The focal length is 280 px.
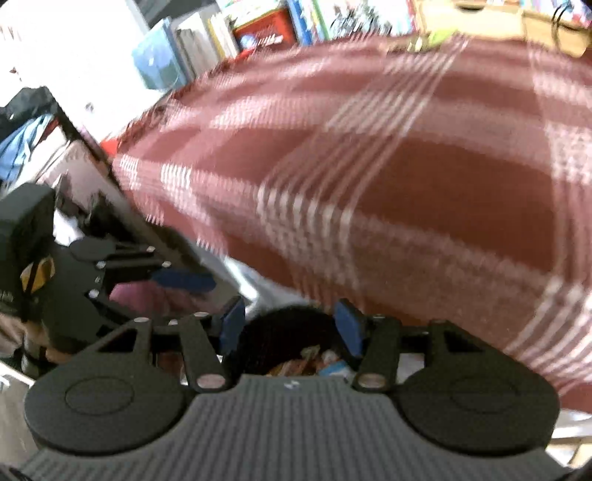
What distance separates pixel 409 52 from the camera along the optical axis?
0.32 m

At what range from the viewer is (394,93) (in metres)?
0.24

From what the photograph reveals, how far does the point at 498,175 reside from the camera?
0.13 metres

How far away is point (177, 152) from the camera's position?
326 mm

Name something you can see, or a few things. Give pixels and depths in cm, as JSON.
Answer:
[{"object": "bin", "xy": [281, 326], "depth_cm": 40.7}]

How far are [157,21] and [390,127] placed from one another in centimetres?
95.1

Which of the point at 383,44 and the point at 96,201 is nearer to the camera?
the point at 383,44

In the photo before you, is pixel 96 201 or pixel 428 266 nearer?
pixel 428 266

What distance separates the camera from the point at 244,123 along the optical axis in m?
0.32

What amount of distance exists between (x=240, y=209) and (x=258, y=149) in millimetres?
67

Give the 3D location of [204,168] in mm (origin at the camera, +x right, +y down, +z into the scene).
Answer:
(-92, -70, 268)

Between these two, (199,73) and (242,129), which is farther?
(199,73)

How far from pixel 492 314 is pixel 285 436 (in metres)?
0.13

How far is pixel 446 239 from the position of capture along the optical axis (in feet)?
0.41

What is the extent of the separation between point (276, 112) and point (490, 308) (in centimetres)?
29.2

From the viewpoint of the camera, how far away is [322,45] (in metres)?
0.53

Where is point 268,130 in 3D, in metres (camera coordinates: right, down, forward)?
(-0.026, -0.114, 0.278)

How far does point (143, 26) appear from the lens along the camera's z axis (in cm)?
59.2
